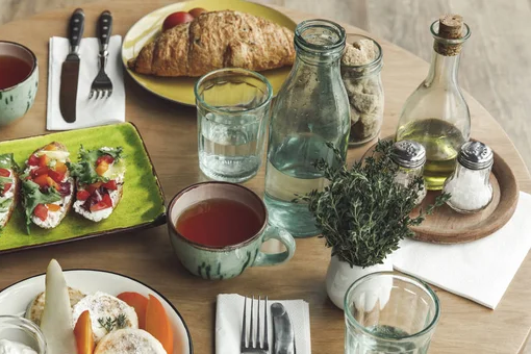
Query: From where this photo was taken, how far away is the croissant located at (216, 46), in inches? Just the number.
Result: 49.0
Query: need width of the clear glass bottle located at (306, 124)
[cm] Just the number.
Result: 7.0
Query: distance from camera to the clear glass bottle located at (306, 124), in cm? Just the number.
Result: 108.1
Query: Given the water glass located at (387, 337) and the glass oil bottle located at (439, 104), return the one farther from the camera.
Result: glass oil bottle
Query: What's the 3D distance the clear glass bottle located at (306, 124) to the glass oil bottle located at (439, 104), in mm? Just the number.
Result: 125
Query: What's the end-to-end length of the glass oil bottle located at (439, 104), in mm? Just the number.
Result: 159
